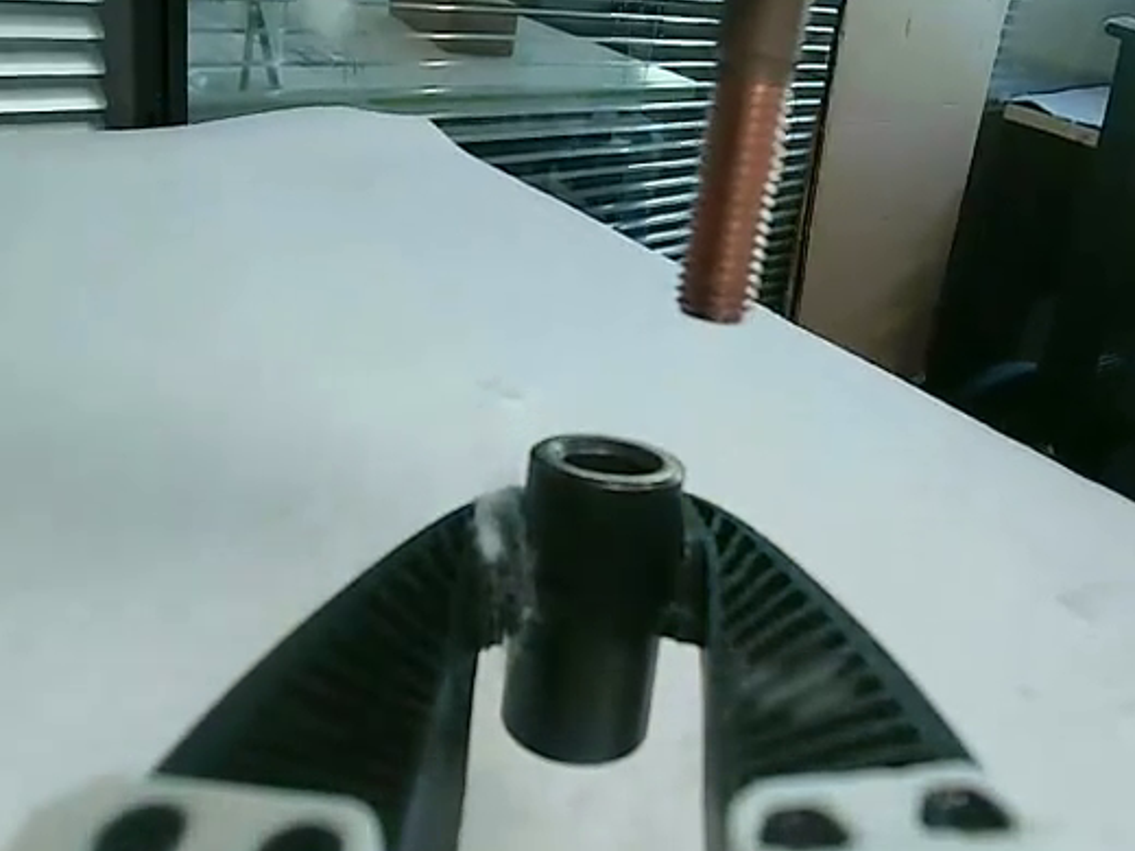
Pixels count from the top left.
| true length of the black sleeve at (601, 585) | 4.2 cm |
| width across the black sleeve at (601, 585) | 2.0 cm |
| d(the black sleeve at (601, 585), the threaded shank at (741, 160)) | 5.4 cm |
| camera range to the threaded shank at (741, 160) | 11.3 cm |
